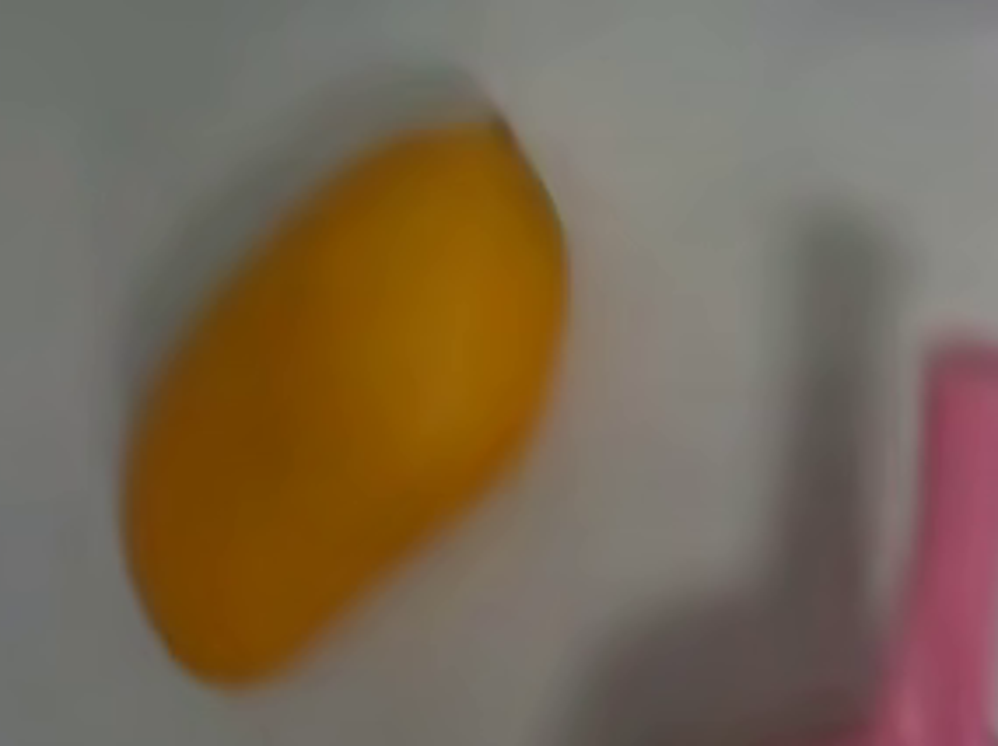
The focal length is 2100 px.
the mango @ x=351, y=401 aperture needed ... 7 cm.
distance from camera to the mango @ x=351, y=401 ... 40 cm.
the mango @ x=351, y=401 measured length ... 11 cm.
